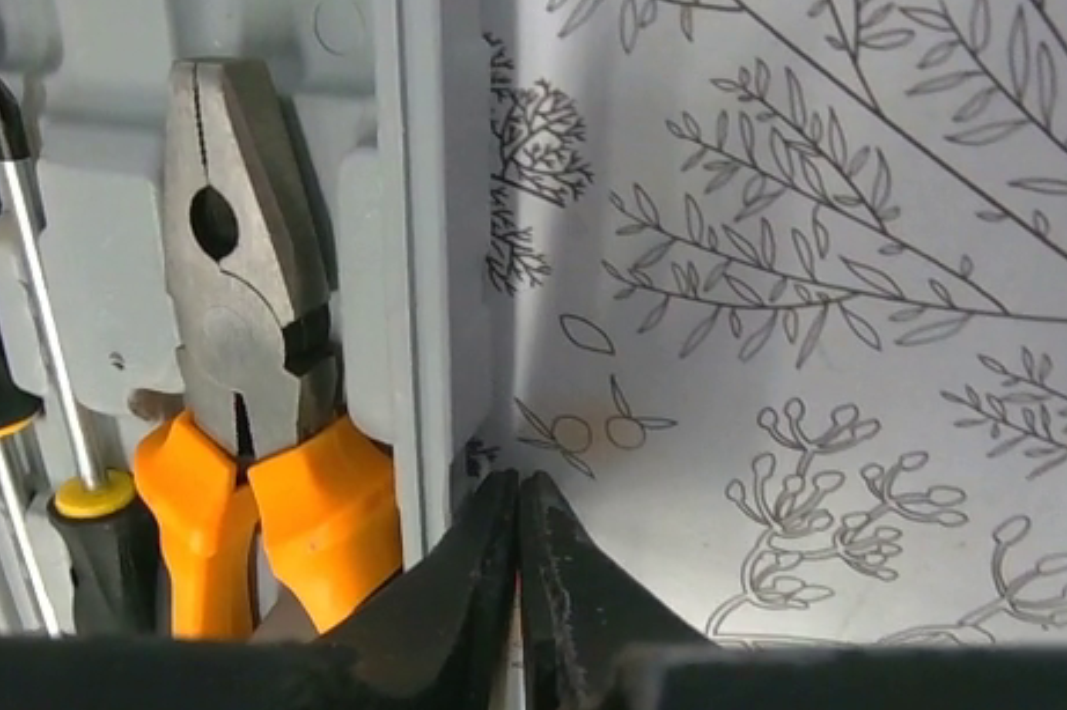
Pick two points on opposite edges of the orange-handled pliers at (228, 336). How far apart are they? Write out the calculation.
Actual span ≈ 7.5 cm
Endpoints: (170, 102), (294, 595)
Apparent span = √((294 - 170)² + (595 - 102)²) = 508 px
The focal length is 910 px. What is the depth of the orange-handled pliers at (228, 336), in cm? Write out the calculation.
Depth = focal length · actual span / apparent span = 910 · 7.5 / 508 = 13.4 cm
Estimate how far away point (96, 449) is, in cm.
16.0
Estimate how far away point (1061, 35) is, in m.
0.10
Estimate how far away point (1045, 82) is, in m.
0.10
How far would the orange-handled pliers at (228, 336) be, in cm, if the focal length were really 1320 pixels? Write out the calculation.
Depth = focal length · actual span / apparent span = 1320 · 7.5 / 508 = 19.5 cm
